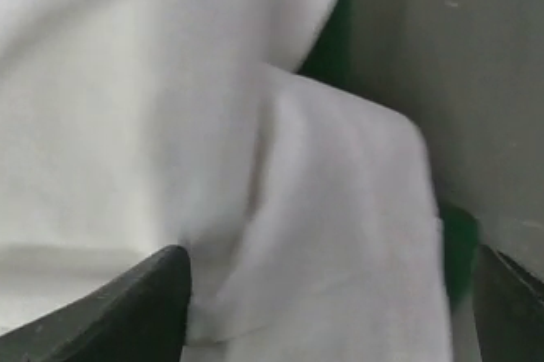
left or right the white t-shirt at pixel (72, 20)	left
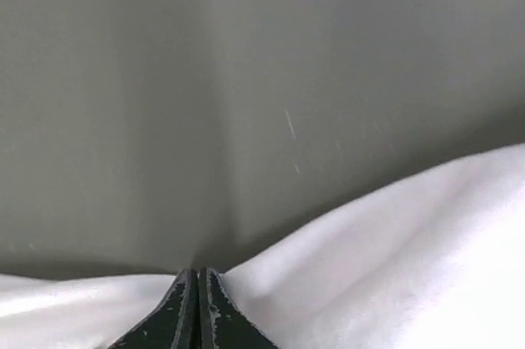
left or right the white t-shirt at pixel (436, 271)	right
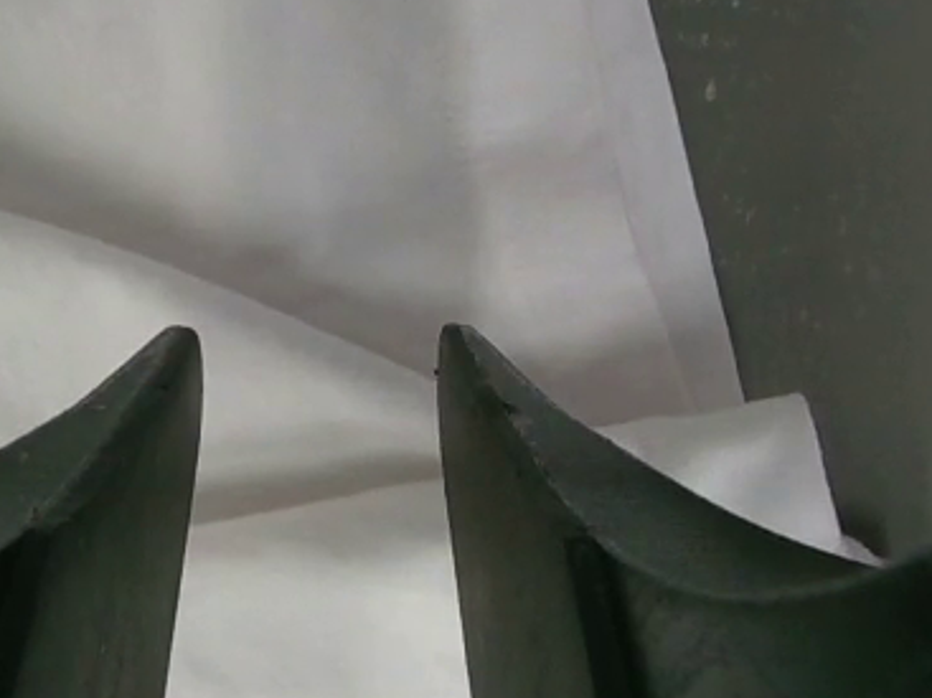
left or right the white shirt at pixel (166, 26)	left
